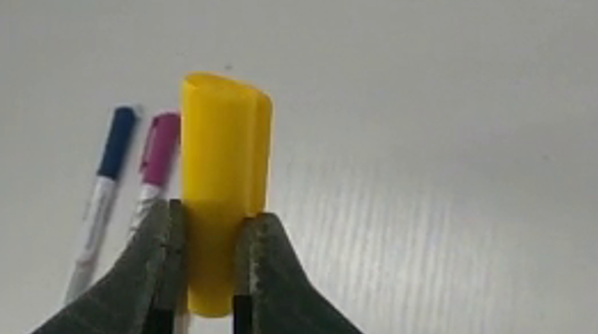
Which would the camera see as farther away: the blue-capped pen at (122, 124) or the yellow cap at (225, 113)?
The blue-capped pen is further away.

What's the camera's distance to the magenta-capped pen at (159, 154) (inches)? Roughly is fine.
Maybe 19 inches.

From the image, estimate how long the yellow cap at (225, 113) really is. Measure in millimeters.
Roughly 39 millimeters.

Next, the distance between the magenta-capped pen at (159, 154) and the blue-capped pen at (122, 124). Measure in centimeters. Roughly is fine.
Just about 4 centimeters.

